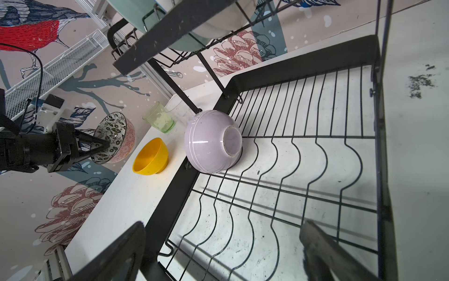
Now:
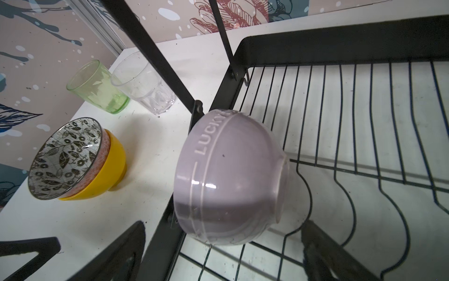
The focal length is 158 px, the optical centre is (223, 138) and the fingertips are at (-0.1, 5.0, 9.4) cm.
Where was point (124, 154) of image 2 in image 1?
[167, 153]
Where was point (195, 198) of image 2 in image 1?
[191, 148]
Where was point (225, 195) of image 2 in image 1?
[200, 144]
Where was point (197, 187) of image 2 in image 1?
[191, 143]
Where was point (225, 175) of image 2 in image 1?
[200, 136]
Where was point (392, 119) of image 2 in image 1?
[317, 108]
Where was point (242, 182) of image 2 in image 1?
[208, 138]
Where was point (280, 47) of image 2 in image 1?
[255, 77]
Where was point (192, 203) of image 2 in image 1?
[191, 150]
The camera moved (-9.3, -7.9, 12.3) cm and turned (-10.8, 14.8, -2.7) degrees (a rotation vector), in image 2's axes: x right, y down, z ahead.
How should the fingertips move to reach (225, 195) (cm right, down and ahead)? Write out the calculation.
Match in image 1: (200, 144)
Lens distortion: small
Corrected for the turn = (200, 144) rotated by (10.8, -14.8, 2.7) degrees = (155, 111)
Parallax in y = 111 - 195 = -84 px
Pixels from centre = 111 - 138 = -27 px
Depth = (focal length * move down - pixels from centre * move ahead) / parallax = (158 * (-7.9) - (-27) * 12.3) / (-84) = (-1248.2 - (-332.1)) / (-84) = -916.1 / (-84) = 10.9 cm
Right of the camera: about 0.1 cm
Down from the camera: about 3.7 cm
Offset = (right, down, depth) - fingertips = (0.1, 3.7, 10.9) - (-0.1, 5.0, 9.4) = (0.2, -1.3, 1.5) cm
Between the fingers? no
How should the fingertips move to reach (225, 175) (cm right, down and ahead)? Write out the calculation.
Match in image 1: (200, 136)
Lens distortion: small
Corrected for the turn = (200, 136) rotated by (10.8, -14.8, 2.7) degrees = (155, 102)
Parallax in y = 102 - 175 = -73 px
Pixels from centre = 102 - 138 = -36 px
Depth = (focal length * move down - pixels from centre * move ahead) / parallax = (158 * (-7.9) - (-36) * 12.3) / (-73) = (-1248.2 - (-442.8)) / (-73) = -805.4 / (-73) = 11.0 cm
Right of the camera: about 0.1 cm
Down from the camera: about 2.4 cm
Offset = (right, down, depth) - fingertips = (0.1, 2.4, 11.0) - (-0.1, 5.0, 9.4) = (0.2, -2.6, 1.6) cm
Between the fingers? no
